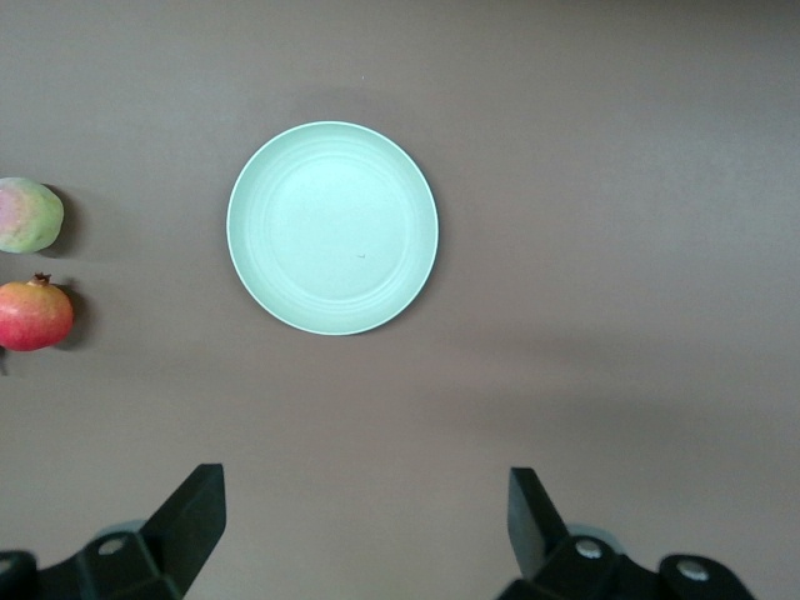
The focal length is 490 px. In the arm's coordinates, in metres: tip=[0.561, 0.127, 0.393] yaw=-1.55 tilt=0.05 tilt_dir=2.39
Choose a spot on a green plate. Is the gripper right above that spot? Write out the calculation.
Green plate: at (334, 224)
Spot straight below the gripper: (401, 304)
Error right in the picture ≈ -0.075 m
Error up in the picture ≈ 0.088 m
Picture right, in the arm's axes = (cos(yaw), sin(yaw)) = (cos(-1.55), sin(-1.55)) = (0.021, -1.000)
Picture up, in the arm's axes = (-sin(yaw), cos(yaw)) = (1.000, 0.021)
Move = error right × picture right + error up × picture up = -0.075 × (0.021, -1.000) + 0.088 × (1.000, 0.021) = (0.086, 0.077) m
Goal = tip + move = (0.561, 0.127) + (0.086, 0.077) = (0.647, 0.204) m
Distance to move = √(0.086² + 0.077²) = 0.115 m
Lined up (within 0.02 m)? 0.115 ≥ 0.02, so no
